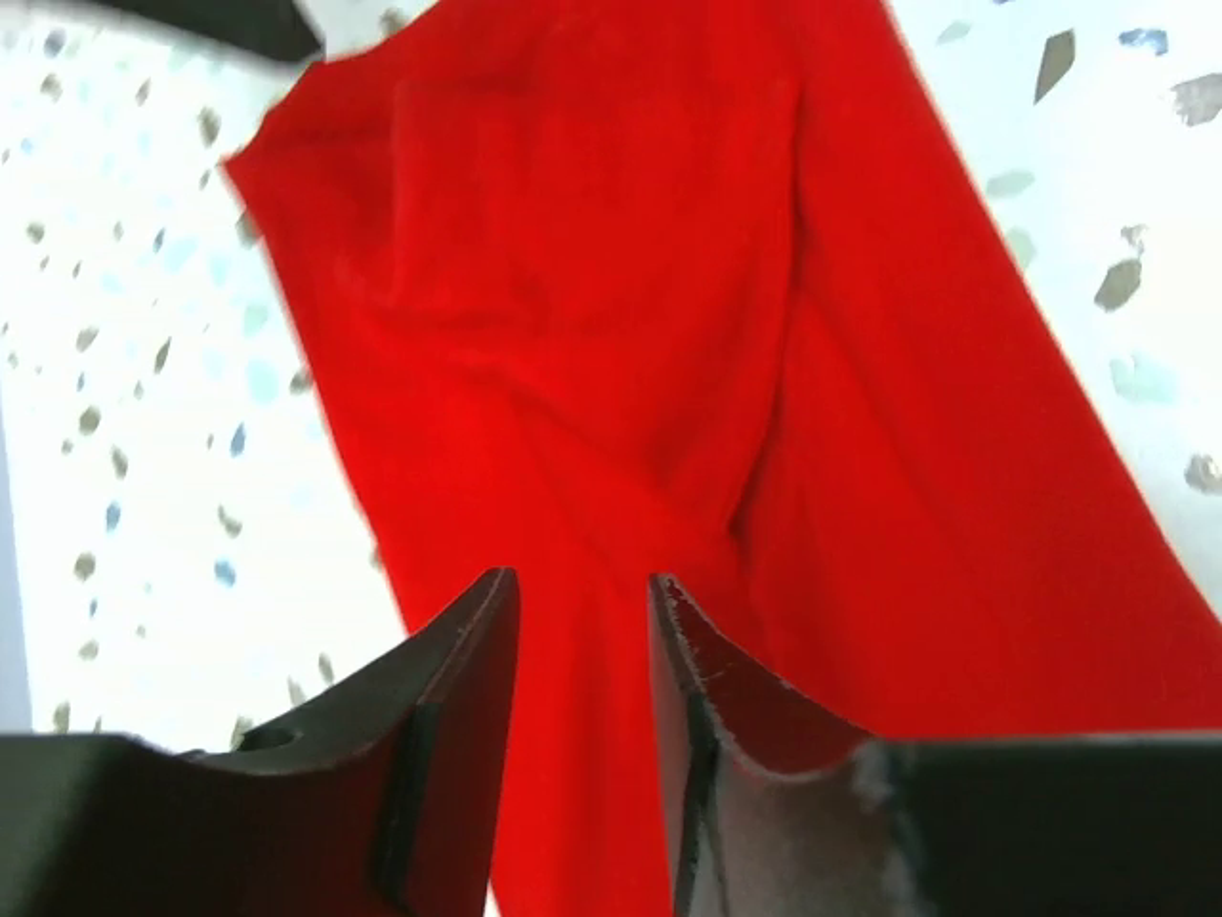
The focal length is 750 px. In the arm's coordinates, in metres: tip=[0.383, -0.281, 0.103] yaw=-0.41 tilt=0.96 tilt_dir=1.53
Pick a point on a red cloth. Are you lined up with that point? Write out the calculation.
Red cloth: at (655, 291)
Going straight down, the gripper lands at: (719, 555)
Gap right in the picture ≈ -0.018 m
Gap up in the picture ≈ 0.079 m
Picture right, in the arm's axes = (cos(yaw), sin(yaw)) = (cos(-0.41), sin(-0.41)) = (0.917, -0.399)
Picture up, in the arm's axes = (-sin(yaw), cos(yaw)) = (0.399, 0.917)
Move = gap right × picture right + gap up × picture up = -0.018 × (0.917, -0.399) + 0.079 × (0.399, 0.917) = (0.015, 0.080) m
Goal = tip + move = (0.383, -0.281) + (0.015, 0.080) = (0.398, -0.201) m
Distance to move = √(0.015² + 0.080²) = 0.081 m
Lined up (within 0.02 m)? 0.081 ≥ 0.02, so no
